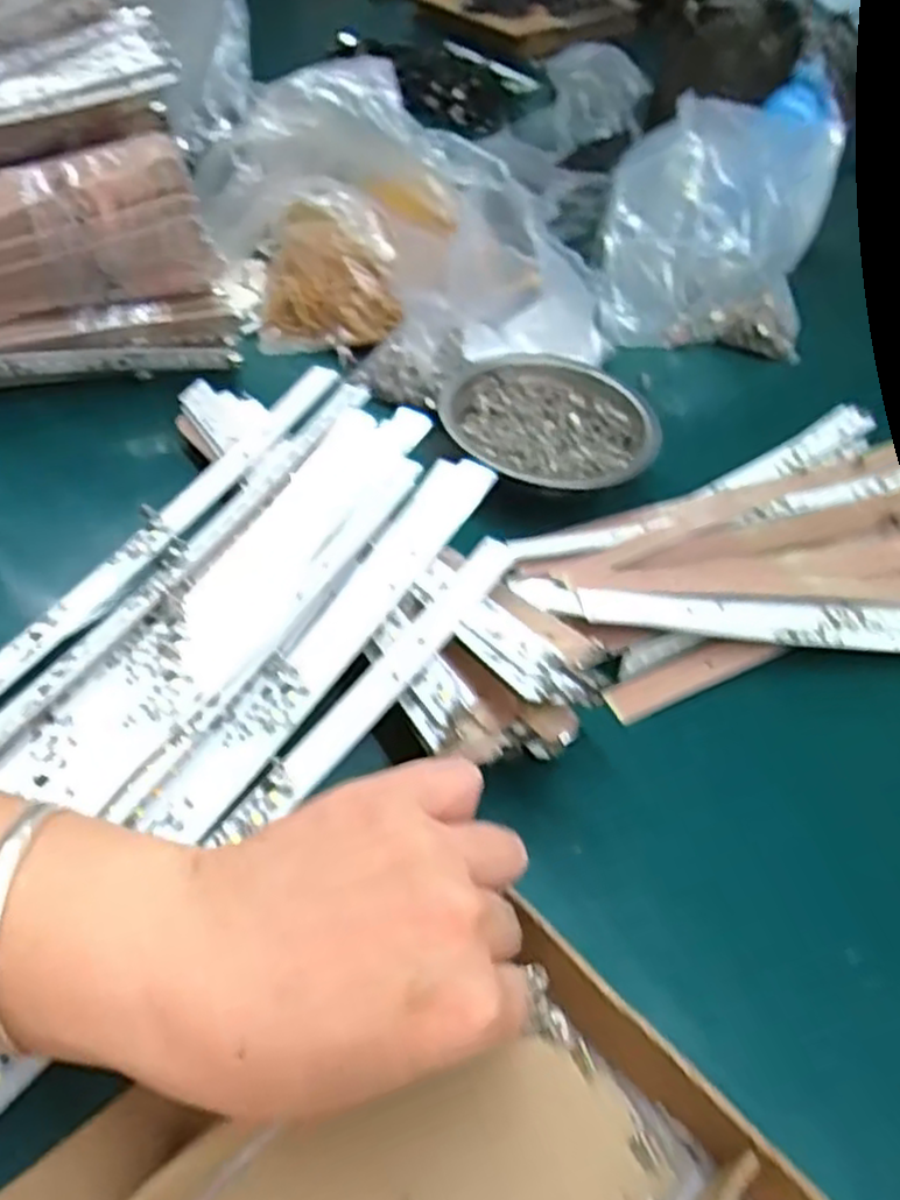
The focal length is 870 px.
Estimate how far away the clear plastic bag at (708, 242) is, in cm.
64.9
